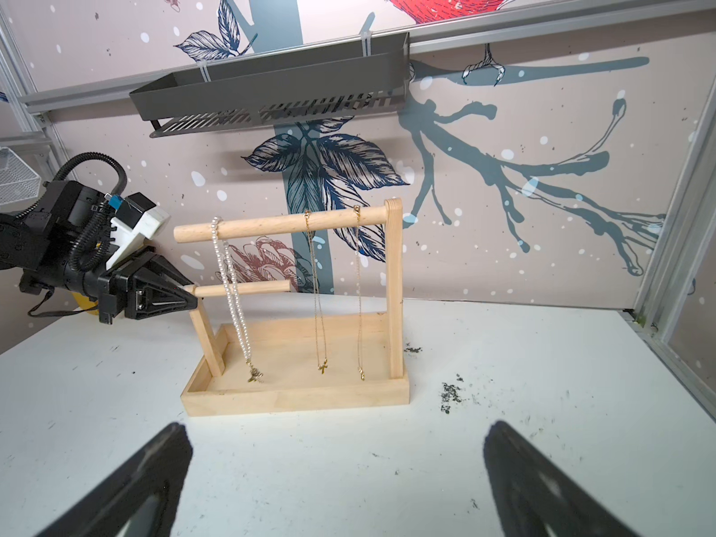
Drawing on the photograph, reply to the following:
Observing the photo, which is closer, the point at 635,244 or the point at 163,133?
the point at 163,133

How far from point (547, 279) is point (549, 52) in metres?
0.345

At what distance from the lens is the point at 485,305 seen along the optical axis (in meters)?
0.582

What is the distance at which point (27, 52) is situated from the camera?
1.867 ft

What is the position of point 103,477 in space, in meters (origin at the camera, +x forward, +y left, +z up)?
(0.335, 0.300, -0.229)

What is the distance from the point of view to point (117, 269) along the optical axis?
34.6cm

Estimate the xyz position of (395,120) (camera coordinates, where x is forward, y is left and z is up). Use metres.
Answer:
(0.524, -0.063, 0.238)

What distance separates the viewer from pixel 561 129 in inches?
19.07

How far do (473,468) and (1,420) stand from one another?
650mm

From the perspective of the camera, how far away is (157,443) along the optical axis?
0.259 ft

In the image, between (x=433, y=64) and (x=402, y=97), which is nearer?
(x=402, y=97)

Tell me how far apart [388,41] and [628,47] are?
1.052ft

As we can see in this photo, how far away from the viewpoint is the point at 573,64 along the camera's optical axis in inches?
17.62

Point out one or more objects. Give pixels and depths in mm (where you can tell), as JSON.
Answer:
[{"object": "pearl necklace", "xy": [230, 287]}, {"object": "pale wooden jewelry display stand", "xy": [296, 399], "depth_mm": 395}]

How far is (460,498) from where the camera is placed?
0.311m

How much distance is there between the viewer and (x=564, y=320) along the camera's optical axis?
53.3 centimetres

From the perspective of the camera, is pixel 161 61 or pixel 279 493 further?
pixel 161 61

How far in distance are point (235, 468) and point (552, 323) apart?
518 millimetres
